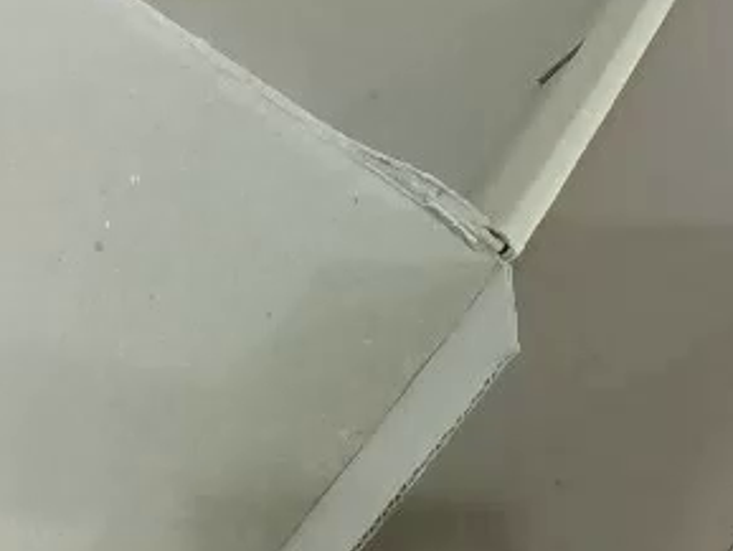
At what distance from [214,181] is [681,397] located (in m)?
0.20

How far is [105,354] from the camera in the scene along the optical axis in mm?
161

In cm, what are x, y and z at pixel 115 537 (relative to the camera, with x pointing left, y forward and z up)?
(4.9, 17.0, -5.1)

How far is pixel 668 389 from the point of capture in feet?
0.94

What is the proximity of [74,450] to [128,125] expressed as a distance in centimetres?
6.3

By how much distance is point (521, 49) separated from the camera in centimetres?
30.1

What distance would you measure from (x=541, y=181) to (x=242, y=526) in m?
0.08

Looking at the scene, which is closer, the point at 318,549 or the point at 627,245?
the point at 318,549

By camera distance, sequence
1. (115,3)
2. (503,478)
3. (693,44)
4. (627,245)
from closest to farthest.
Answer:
(115,3), (503,478), (627,245), (693,44)

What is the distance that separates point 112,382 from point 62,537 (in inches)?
1.51

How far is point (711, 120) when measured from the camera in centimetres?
31.3

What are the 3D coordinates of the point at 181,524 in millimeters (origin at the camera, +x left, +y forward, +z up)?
(35, 165, -46)

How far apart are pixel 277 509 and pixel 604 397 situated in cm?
15.3

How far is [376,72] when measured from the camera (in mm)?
289

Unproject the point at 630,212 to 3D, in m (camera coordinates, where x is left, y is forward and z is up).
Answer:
(-0.088, 0.298, 0.022)

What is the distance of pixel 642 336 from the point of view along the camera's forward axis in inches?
11.37

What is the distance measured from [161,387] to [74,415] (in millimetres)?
20

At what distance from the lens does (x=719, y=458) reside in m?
0.28

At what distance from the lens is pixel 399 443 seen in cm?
14.5

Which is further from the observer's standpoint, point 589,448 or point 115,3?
point 589,448

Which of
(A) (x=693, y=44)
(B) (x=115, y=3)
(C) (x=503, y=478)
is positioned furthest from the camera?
(A) (x=693, y=44)

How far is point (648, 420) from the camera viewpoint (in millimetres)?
283

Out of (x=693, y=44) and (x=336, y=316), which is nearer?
(x=336, y=316)
